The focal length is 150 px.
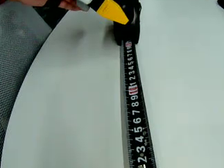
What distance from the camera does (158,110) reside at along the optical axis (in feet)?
0.535

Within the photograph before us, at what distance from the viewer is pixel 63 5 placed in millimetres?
248

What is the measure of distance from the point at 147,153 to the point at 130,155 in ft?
0.050

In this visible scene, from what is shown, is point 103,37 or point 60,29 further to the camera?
point 60,29

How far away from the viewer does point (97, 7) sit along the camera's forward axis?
0.199 metres

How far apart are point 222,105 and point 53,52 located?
1.000 feet

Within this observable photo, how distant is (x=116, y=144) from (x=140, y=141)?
0.106ft

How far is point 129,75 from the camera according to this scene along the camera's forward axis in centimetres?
19.0

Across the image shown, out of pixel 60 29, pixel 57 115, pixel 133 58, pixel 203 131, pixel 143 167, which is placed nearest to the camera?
pixel 143 167

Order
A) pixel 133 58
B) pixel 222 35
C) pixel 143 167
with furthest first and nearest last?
pixel 222 35 > pixel 133 58 > pixel 143 167

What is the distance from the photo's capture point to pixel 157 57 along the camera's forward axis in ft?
0.722

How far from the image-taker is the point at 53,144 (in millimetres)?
156

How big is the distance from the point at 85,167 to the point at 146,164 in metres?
0.068

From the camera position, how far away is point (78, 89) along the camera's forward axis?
0.202 metres

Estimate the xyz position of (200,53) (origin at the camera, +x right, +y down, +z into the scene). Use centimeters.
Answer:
(15.0, -5.8, 21.8)

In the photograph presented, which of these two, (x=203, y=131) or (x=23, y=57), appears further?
(x=23, y=57)

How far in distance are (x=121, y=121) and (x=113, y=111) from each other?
0.017 meters

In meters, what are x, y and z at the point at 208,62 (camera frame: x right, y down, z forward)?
(0.155, -0.040, 0.202)

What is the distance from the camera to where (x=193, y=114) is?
0.494 ft

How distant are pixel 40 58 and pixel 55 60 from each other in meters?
0.048

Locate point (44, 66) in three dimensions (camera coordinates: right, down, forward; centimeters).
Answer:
(-12.9, -3.5, 25.6)

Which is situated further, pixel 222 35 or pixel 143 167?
pixel 222 35

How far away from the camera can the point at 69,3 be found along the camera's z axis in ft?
0.800
